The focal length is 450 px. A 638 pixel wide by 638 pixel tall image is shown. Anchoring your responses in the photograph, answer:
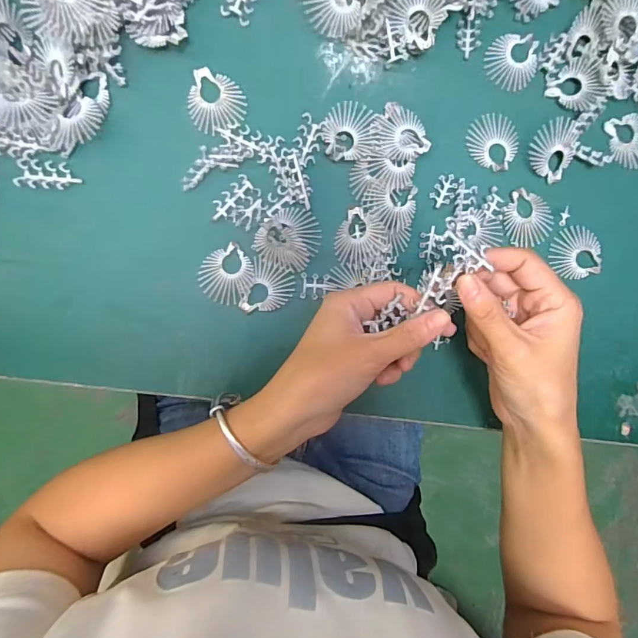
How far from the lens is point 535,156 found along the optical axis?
34.9 cm

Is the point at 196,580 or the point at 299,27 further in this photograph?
the point at 299,27

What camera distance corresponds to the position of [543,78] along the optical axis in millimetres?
358

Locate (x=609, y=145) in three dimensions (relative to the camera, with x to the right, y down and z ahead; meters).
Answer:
(0.231, -0.137, 0.365)

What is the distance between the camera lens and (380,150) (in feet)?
1.12

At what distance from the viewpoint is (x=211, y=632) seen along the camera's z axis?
20.3 cm

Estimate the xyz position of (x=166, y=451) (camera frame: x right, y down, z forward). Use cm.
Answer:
(-10.2, 8.9, 29.9)

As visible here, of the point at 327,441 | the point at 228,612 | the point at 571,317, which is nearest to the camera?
the point at 228,612

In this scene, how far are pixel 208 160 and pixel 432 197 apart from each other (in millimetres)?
168

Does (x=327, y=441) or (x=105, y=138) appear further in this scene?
(x=327, y=441)

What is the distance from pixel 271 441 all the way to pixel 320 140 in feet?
0.72

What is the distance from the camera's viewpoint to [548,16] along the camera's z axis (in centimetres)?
35.6

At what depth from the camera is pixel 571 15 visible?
35.4cm

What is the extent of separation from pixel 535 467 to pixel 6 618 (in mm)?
312

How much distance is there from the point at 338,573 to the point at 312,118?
0.31 meters

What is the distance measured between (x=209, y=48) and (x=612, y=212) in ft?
1.09

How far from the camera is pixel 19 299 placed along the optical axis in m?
0.33

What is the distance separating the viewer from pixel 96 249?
33.4cm

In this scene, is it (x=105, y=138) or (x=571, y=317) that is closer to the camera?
(x=571, y=317)

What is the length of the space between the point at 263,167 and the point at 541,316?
21.7 centimetres

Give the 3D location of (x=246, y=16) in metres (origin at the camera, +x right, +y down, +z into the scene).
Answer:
(-0.051, -0.215, 0.340)

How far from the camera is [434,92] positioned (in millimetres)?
355

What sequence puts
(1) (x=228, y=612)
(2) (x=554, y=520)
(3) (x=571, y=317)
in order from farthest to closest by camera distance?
(2) (x=554, y=520) → (3) (x=571, y=317) → (1) (x=228, y=612)
